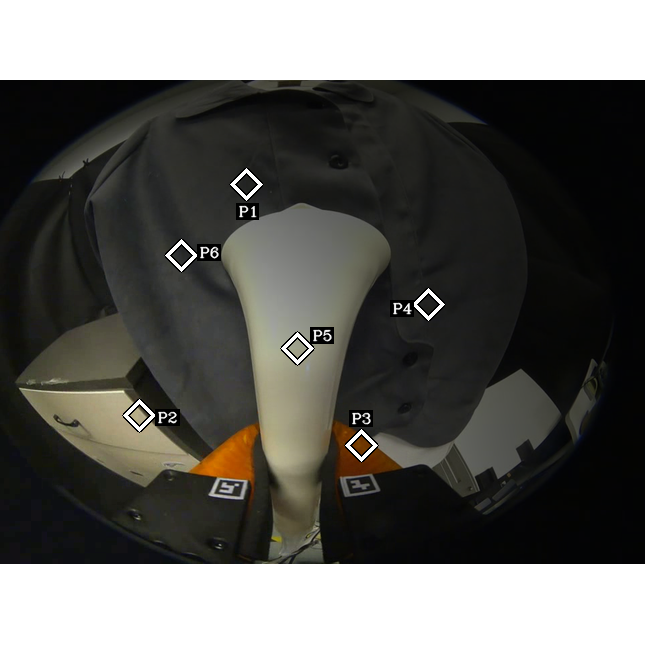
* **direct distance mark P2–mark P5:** 0.218 m.
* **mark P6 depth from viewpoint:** 0.138 m.
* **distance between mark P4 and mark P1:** 0.186 m.
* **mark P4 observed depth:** 0.177 m.
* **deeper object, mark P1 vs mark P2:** Mark P2.
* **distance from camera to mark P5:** 0.091 m.
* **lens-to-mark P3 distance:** 0.093 m.
